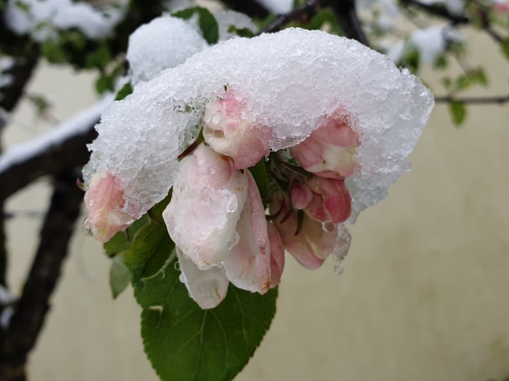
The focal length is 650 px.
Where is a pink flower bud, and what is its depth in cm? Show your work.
Pixel: (206, 206)
Edges: (200, 269), (210, 149)
Size in the image = √((210 - 200)² + (269 - 149)²) = 120 px
Actual size ≈ 2.3 cm
Distance from the camera = focal length · actual size / size in the image = 650 · 2.3 / 120 = 12.5 cm
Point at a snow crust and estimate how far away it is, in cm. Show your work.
Pixel: (273, 104)
Edges: (98, 127), (428, 92)
Size in the image = √((428 - 98)² + (127 - 92)²) = 332 px
Actual size ≈ 6.7 cm
Distance from the camera = focal length · actual size / size in the image = 650 · 6.7 / 332 = 13.1 cm
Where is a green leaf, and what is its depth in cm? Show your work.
Pixel: (150, 248)
Edges: (137, 296), (169, 191)
Size in the image = √((169 - 137)² + (296 - 191)²) = 110 px
Actual size ≈ 2.3 cm
Distance from the camera = focal length · actual size / size in the image = 650 · 2.3 / 110 = 13.6 cm
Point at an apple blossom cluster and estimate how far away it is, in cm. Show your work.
Pixel: (256, 154)
Edges: (89, 212), (428, 95)
Size in the image = √((428 - 89)² + (212 - 95)²) = 359 px
Actual size ≈ 7.2 cm
Distance from the camera = focal length · actual size / size in the image = 650 · 7.2 / 359 = 13.0 cm
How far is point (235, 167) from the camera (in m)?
0.129
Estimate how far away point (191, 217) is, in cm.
12.3
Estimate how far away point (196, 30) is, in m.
0.187
